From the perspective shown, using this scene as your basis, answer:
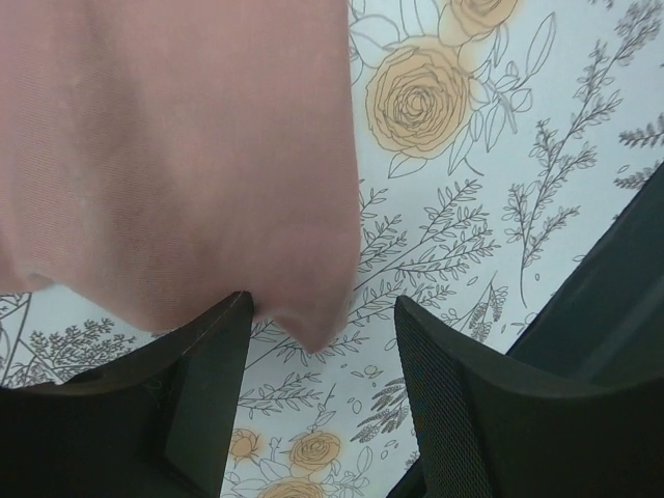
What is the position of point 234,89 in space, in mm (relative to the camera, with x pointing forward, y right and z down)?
(131, -29, -53)

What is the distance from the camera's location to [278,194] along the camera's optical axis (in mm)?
147

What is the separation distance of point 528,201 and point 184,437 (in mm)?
157

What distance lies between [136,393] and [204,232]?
91 mm

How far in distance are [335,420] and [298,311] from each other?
2.88 inches

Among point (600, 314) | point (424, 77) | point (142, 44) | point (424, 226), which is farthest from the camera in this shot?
point (600, 314)

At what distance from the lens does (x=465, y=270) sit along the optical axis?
0.180m

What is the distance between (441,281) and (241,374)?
9.6 cm

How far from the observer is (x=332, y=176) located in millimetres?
148

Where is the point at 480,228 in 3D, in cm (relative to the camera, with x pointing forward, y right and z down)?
(17.3, 6.7, -1.0)

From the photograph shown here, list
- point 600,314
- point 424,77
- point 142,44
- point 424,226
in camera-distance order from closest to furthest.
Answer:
point 142,44 → point 424,77 → point 424,226 → point 600,314

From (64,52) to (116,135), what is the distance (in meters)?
0.026

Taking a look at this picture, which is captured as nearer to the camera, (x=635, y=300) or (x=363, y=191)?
(x=363, y=191)

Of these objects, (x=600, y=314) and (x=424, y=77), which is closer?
(x=424, y=77)

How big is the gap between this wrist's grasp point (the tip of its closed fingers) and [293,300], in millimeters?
18

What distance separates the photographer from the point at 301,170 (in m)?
0.145

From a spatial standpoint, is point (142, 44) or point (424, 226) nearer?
point (142, 44)

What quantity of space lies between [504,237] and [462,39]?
8.3cm

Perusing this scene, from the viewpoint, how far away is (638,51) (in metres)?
0.153

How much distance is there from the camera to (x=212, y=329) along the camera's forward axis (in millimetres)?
105

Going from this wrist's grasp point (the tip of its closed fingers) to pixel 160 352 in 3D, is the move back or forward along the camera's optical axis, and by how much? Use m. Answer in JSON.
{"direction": "back", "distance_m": 0.060}

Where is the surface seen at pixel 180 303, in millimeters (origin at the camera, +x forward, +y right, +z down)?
(157, -56, 20)

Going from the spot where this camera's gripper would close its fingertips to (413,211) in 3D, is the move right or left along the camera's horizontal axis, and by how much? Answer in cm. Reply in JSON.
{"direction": "right", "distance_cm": 3.7}

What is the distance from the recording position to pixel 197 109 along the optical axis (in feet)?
0.431

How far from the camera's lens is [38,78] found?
0.120 metres

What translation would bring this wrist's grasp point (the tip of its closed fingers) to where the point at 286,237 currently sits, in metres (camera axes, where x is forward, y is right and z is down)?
(0.005, -0.013, -0.024)

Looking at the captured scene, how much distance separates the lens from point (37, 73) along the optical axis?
0.120 metres
